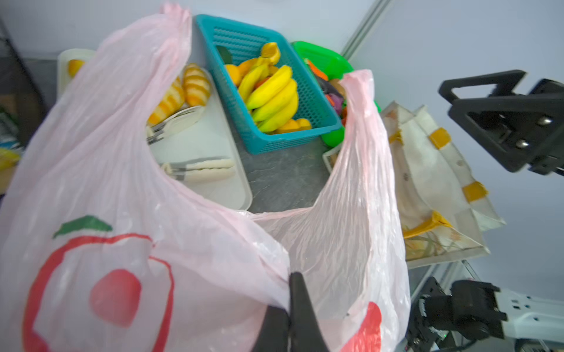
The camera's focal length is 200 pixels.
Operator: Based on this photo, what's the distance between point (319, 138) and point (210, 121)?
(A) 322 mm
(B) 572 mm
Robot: A
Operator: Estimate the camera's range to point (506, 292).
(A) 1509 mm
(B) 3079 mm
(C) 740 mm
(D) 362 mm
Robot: D
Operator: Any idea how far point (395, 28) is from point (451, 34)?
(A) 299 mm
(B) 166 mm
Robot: B
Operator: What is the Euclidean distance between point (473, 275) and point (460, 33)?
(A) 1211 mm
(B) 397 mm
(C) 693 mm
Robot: C
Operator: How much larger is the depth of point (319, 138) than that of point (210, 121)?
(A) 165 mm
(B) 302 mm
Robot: A
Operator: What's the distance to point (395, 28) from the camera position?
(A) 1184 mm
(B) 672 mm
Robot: B
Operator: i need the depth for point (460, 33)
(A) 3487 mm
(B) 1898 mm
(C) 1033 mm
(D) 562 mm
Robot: D
